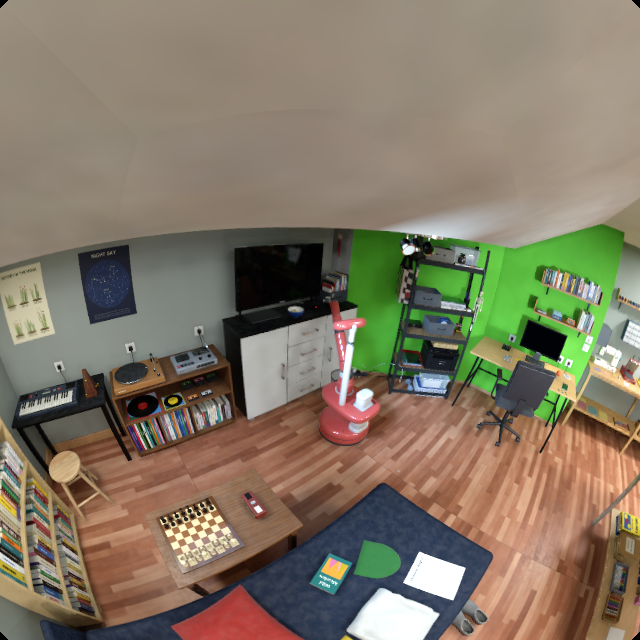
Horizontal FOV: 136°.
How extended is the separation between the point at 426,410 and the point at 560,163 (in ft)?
9.32

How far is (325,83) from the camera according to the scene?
166 mm

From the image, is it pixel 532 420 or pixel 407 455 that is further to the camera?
pixel 532 420

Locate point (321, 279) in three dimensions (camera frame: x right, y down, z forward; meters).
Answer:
(0.017, -0.468, 3.084)

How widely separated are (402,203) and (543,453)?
3175 mm

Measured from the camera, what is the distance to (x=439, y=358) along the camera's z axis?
276.7 centimetres

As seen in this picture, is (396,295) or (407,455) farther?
(396,295)

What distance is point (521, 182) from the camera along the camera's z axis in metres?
0.46

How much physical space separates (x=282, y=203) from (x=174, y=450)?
94.02 inches

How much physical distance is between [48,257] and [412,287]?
123.42 inches

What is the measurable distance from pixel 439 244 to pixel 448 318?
845mm

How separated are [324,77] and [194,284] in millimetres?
2221

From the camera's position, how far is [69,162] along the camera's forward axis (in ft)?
0.44

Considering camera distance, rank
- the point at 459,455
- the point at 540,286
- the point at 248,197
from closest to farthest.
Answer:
the point at 248,197
the point at 459,455
the point at 540,286

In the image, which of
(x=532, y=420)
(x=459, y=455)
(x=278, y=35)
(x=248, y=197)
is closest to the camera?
(x=278, y=35)

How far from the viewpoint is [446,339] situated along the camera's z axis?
2.66 meters

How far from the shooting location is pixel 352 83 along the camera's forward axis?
170 millimetres

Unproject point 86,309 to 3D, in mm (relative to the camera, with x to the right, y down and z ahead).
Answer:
(-1781, -80, 1509)

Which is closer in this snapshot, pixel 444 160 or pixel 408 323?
pixel 444 160

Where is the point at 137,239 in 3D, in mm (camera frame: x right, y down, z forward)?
(-1375, -607, 1643)

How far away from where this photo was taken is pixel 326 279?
2.87 m

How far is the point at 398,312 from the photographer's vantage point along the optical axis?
9.955 ft

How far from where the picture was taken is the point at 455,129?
25.6cm
